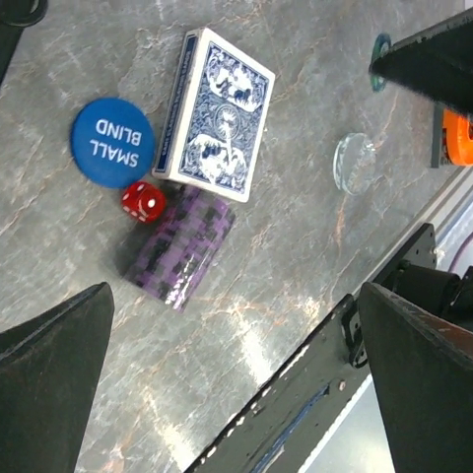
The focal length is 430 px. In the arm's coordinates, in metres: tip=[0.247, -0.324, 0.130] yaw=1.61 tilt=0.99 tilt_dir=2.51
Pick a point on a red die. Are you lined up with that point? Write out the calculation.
Red die: at (142, 194)
Where the gripper would land if it went straight down: (88, 246)
Offset right in the picture ≈ 0.025 m
Offset up in the picture ≈ 0.028 m
Picture right, in the arm's axes = (cos(yaw), sin(yaw)) = (cos(1.61), sin(1.61)) = (-0.039, 0.999)
Picture up, in the arm's axes = (-sin(yaw), cos(yaw)) = (-0.999, -0.039)
Move = offset right × picture right + offset up × picture up = 0.025 × (-0.039, 0.999) + 0.028 × (-0.999, -0.039) = (-0.029, 0.024) m
Goal = tip + move = (0.247, -0.324) + (-0.029, 0.024) = (0.218, -0.300) m
Length of the move = √((-0.029)² + 0.024²) = 0.038 m
Lined up (within 0.02 m)? 0.038 ≥ 0.02, so no
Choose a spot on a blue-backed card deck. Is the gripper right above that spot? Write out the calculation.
Blue-backed card deck: at (208, 150)
Where the gripper would land if it went straight down: (88, 246)
Offset right in the picture ≈ 0.069 m
Offset up in the picture ≈ 0.052 m
Picture right, in the arm's axes = (cos(yaw), sin(yaw)) = (cos(1.61), sin(1.61)) = (-0.039, 0.999)
Picture up, in the arm's axes = (-sin(yaw), cos(yaw)) = (-0.999, -0.039)
Move = offset right × picture right + offset up × picture up = 0.069 × (-0.039, 0.999) + 0.052 × (-0.999, -0.039) = (-0.055, 0.067) m
Goal = tip + move = (0.247, -0.324) + (-0.055, 0.067) = (0.192, -0.257) m
Length of the move = √((-0.055)² + 0.067²) = 0.087 m
Lined up (within 0.02 m)? 0.087 ≥ 0.02, so no
